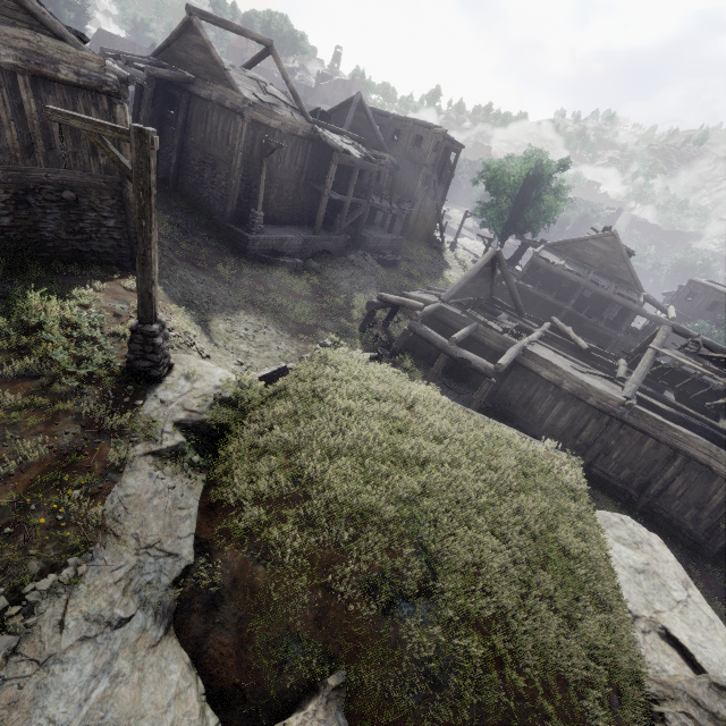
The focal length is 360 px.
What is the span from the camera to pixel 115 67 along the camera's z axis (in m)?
13.5

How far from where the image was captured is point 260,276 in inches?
755

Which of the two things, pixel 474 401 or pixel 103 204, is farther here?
pixel 474 401

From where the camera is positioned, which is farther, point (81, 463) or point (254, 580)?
point (81, 463)

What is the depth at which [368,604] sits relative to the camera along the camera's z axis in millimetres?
5414

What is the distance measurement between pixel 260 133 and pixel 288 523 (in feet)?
67.7

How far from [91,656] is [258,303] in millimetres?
14247

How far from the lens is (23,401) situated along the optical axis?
649 centimetres

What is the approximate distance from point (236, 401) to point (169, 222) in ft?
48.6

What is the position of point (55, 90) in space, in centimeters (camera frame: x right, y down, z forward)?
(-778, -689, 917)

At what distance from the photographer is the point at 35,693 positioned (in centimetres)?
379

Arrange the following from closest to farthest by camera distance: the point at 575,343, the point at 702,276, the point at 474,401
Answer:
the point at 474,401 → the point at 575,343 → the point at 702,276

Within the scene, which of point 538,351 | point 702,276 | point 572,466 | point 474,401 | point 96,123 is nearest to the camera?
point 96,123

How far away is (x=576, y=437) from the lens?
15914 mm

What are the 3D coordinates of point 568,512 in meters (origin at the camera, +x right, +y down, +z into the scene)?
(4.53, 3.28, 7.98)

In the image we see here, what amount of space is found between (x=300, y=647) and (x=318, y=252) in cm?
2301

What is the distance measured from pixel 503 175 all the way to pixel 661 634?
4075 cm

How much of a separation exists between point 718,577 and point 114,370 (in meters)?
20.7

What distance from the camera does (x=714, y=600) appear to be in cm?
1212

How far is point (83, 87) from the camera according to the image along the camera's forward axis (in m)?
9.49

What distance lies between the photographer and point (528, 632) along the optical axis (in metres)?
5.71

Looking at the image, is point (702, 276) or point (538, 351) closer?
point (538, 351)

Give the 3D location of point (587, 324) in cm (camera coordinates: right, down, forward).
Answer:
(1816, -308, 2942)
